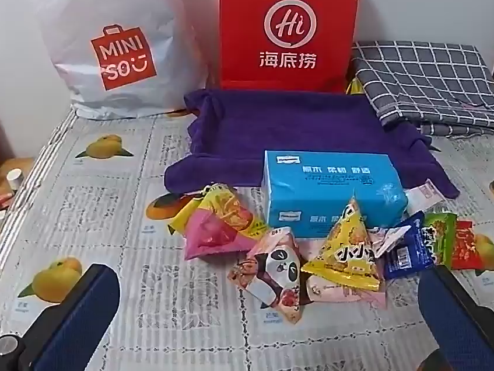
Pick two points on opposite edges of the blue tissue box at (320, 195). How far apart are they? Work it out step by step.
True size ≈ 15.5 cm
Opposite edges: (263, 193), (405, 198)
Apparent size = √((405 - 263)² + (198 - 193)²) = 142 px
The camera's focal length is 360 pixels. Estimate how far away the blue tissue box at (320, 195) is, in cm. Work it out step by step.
Depth = focal length · true size / apparent size = 360 · 15.5 / 142 = 39.3 cm
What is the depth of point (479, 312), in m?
0.077
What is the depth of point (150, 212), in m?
0.405
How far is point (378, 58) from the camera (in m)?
0.674
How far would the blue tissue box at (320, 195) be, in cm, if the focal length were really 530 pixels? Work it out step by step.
Depth = focal length · true size / apparent size = 530 · 15.5 / 142 = 57.9 cm
